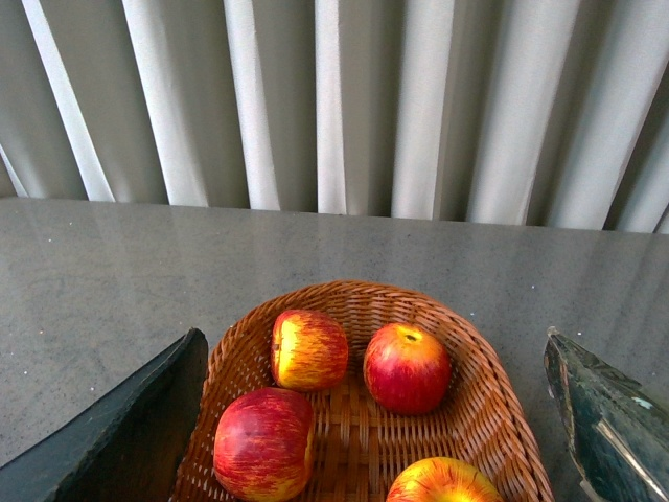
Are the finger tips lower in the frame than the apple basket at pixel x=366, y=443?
No.
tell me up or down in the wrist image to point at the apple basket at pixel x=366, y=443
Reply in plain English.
To aim directly at the apple basket at pixel x=366, y=443, the end effector must shift, in its own camera frame, down.
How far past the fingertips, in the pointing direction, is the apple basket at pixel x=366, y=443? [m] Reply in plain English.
The fingertips would draw even with the apple basket at pixel x=366, y=443 after a forward move of 0.131 m.
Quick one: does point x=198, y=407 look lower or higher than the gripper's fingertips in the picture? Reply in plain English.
In the picture, point x=198, y=407 appears lower than the gripper's fingertips.
